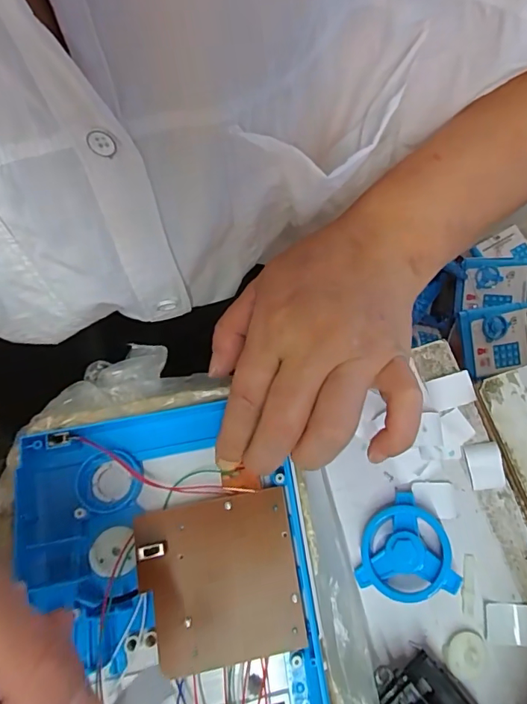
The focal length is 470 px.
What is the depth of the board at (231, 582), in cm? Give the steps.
Edges: (201, 499), (230, 666)
True size ≈ 8.1 cm
Apparent size = sqrt((230 - 201)^2 + (666 - 499)^2) = 169 px
Distance from the camera = focal length * true size / apparent size = 470 * 8.1 / 169 = 22.5 cm
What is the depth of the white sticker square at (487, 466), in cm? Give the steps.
Edges: (480, 442), (489, 490)
True size ≈ 2.9 cm
Apparent size = sqrt((489 - 480)^2 + (490 - 442)^2) = 49 px
Distance from the camera = focal length * true size / apparent size = 470 * 2.9 / 49 = 27.8 cm
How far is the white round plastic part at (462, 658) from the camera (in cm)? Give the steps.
Edges: (464, 629), (464, 681)
True size ≈ 2.8 cm
Apparent size = 681 - 629 = 52 px
Distance from the camera = focal length * true size / apparent size = 470 * 2.8 / 52 = 25.3 cm
